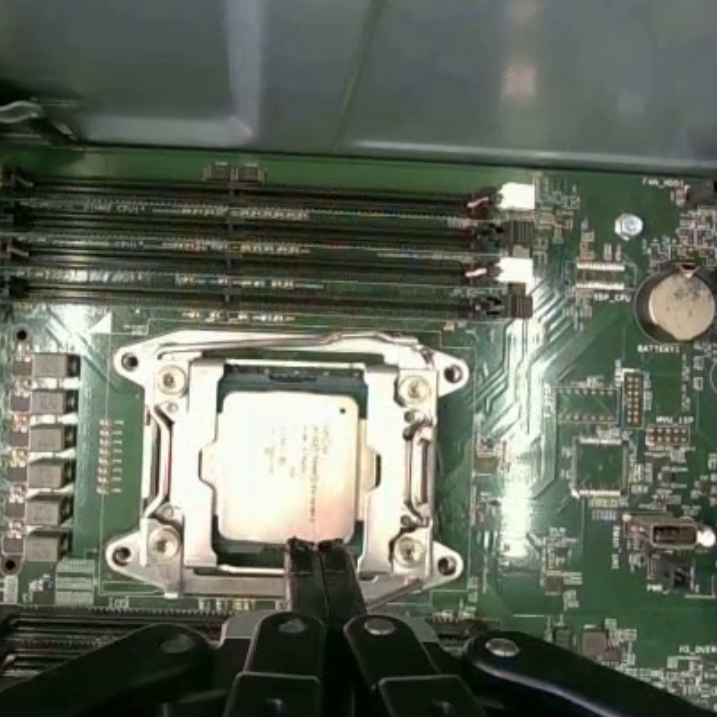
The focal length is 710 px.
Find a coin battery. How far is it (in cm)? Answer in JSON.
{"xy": [678, 308], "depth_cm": 20.8}
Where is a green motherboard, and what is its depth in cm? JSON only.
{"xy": [574, 413], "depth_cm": 21.2}
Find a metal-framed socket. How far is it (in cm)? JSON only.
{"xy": [154, 462], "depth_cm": 20.4}
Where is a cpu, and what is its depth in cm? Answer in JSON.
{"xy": [286, 462], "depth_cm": 20.2}
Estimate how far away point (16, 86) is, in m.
0.182
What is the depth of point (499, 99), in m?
0.170
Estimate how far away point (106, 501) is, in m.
0.208
